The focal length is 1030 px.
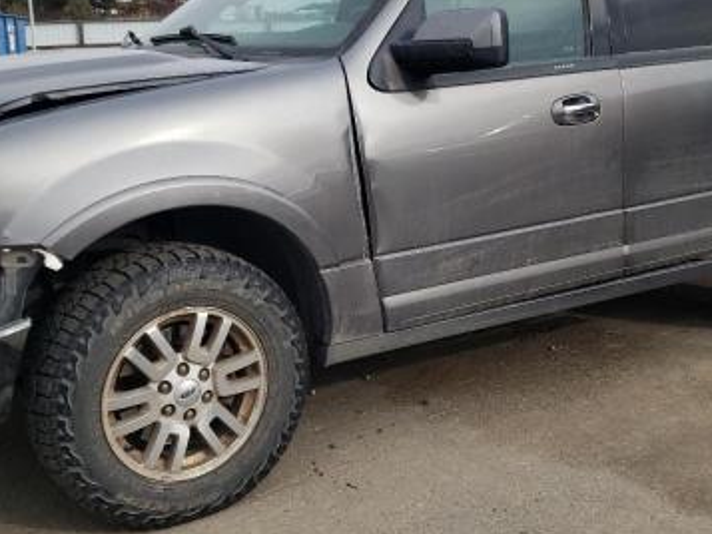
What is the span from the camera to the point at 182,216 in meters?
3.31

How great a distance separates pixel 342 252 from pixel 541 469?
1004mm

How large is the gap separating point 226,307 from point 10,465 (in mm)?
1190

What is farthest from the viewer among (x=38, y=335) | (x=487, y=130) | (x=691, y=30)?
(x=691, y=30)

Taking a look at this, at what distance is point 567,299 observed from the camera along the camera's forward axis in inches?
158

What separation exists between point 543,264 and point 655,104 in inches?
31.6

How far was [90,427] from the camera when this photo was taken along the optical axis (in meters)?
2.99

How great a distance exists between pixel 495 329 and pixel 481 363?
1.53 ft

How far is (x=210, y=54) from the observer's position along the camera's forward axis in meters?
3.75

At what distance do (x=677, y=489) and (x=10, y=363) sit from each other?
2097 mm

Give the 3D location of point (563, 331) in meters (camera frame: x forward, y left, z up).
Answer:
(4.98, -0.99, -0.31)

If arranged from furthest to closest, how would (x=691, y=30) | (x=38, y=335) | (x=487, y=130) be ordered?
1. (x=691, y=30)
2. (x=487, y=130)
3. (x=38, y=335)

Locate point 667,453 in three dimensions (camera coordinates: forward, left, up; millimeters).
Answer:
(3636, -1080, -646)

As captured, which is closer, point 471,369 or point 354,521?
point 354,521

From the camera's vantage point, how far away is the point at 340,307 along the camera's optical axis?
3.44 metres

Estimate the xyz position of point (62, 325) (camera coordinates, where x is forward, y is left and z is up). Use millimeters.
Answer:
(2954, 837, -167)

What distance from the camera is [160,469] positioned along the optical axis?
10.4ft

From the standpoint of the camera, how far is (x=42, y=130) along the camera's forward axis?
9.49 feet

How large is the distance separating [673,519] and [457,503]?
65 cm

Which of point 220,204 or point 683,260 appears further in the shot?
point 683,260

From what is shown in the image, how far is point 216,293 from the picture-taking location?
312 cm

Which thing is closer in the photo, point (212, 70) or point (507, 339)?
point (212, 70)

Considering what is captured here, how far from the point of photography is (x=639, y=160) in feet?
13.3
